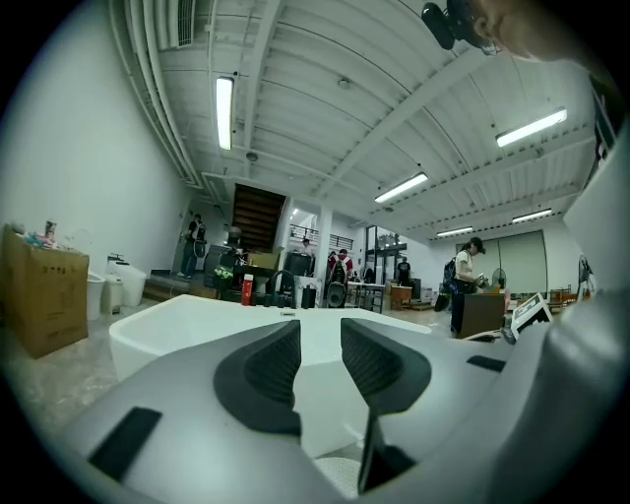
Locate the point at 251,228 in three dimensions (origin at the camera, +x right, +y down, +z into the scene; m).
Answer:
(-1.887, -0.619, 4.021)

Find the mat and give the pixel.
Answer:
(340, 473)

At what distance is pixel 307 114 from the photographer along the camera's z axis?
1585mm

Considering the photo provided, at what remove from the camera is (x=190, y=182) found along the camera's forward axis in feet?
8.639

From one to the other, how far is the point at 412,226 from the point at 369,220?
1.822 metres

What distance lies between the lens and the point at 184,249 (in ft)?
9.526

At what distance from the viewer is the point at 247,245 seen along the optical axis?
4.176 m

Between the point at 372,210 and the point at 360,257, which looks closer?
the point at 372,210

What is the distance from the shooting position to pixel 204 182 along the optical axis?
9.130ft

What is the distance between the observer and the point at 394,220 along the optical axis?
14.546 feet

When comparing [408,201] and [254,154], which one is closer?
[254,154]

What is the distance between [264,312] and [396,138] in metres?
2.648

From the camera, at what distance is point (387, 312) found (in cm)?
385.1

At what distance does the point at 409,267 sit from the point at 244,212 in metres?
5.733

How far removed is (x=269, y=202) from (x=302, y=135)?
6.551 ft

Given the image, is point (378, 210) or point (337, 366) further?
point (378, 210)

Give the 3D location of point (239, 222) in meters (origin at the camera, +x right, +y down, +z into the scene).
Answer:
(-2.116, -0.750, 3.744)

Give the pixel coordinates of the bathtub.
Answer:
[196,325]

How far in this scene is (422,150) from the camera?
1.769 meters
